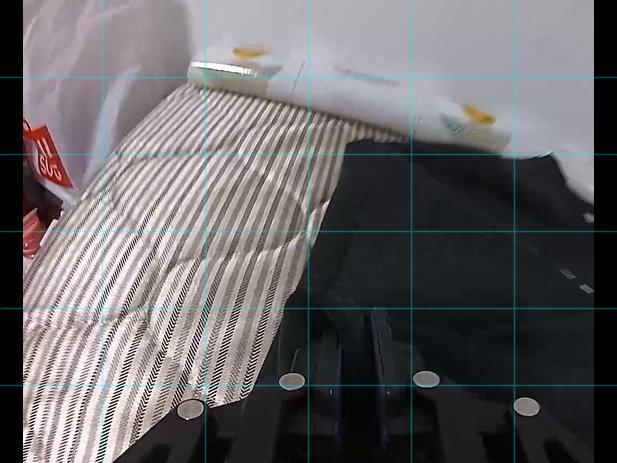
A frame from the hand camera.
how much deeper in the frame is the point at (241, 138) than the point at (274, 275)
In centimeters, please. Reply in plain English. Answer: Approximately 8.2 centimetres.
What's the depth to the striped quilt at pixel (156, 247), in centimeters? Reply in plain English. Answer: Maybe 19.0 centimetres.
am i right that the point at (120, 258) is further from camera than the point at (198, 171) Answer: No
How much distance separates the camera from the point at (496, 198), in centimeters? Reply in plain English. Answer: Roughly 21.0 centimetres.
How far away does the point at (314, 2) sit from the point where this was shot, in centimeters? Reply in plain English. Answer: Its depth is about 27.0 centimetres.
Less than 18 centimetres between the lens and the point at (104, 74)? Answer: No
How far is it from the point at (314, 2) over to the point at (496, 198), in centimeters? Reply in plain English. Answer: My estimate is 25.3 centimetres.
